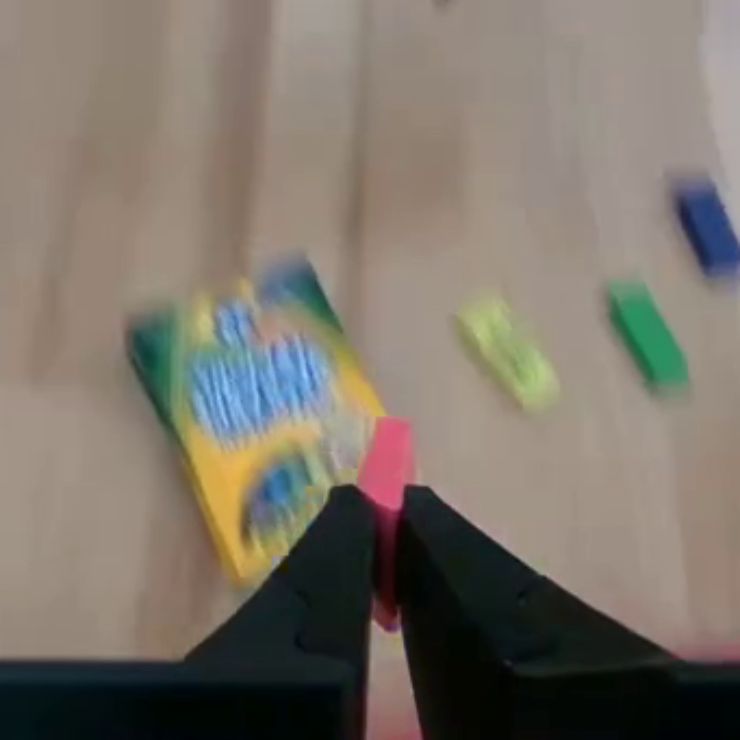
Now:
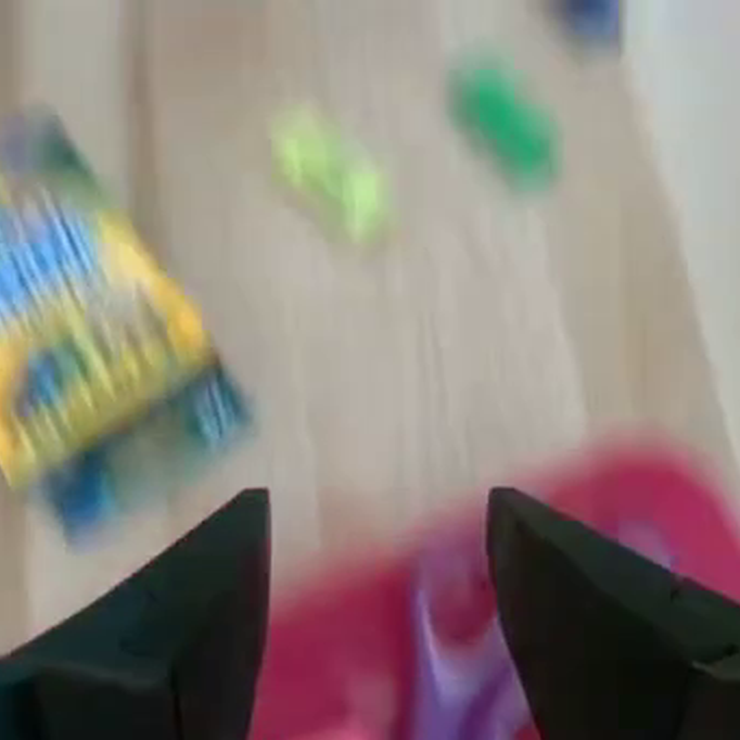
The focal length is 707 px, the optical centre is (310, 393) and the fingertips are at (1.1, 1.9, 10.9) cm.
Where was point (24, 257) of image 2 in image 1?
[270, 378]
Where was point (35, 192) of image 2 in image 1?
[285, 324]
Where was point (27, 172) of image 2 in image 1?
[283, 309]
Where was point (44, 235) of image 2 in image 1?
[288, 362]
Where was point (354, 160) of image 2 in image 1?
[528, 341]
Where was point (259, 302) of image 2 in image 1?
[438, 444]
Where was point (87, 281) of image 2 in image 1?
[321, 409]
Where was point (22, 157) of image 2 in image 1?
[282, 298]
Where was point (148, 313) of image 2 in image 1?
[371, 447]
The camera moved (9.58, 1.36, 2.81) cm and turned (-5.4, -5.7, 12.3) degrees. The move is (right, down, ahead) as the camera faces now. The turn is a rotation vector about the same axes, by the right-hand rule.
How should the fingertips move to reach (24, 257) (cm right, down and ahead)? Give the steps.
Same point in image 1: (270, 378)
Lens distortion: small
With the camera's turn undone = (270, 378) rotated by (5.4, 5.7, -12.3) degrees = (330, 313)
Parallax in x = 330 - 24 = 306 px
Pixels from centre = 330 - 310 = 20 px
Depth = (focal length · move right - pixels from centre · move ahead) / parallax = (707 · 9.58 - 20 · 2.81) / 306 = (6773.06 - 56.2) / 306 = 6716.86 / 306 = 22.0 cm
Right of the camera = (x - centre x) · depth / focal length = (24 - 310) · 22.0 / 707 = -8.9 cm
Down from the camera = (y - centre y) · depth / focal length = (257 - 393) · 22.0 / 707 = -4.2 cm
Offset = (right, down, depth) - fingertips = (-8.9, -4.2, 22.0) - (1.1, 1.9, 10.9) = (-10.0, -6.1, 11.1) cm
Would the fingertips close on that exact spot? no
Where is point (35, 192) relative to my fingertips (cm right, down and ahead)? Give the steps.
Same point in image 1: (285, 324)
Lens distortion: small
With the camera's turn undone = (285, 324) rotated by (5.4, 5.7, -12.3) degrees = (334, 256)
Parallax in x = 334 - 35 = 299 px
Pixels from centre = 334 - 310 = 24 px
Depth = (focal length · move right - pixels from centre · move ahead) / parallax = (707 · 9.58 - 24 · 2.81) / 299 = (6773.06 - 67.44) / 299 = 6705.62 / 299 = 22.4 cm
Right of the camera = (x - centre x) · depth / focal length = (35 - 310) · 22.4 / 707 = -8.7 cm
Down from the camera = (y - centre y) · depth / focal length = (192 - 393) · 22.4 / 707 = -6.4 cm
Offset = (right, down, depth) - fingertips = (-8.7, -6.4, 22.4) - (1.1, 1.9, 10.9) = (-9.8, -8.3, 11.5) cm
Would the fingertips close on that exact spot? no
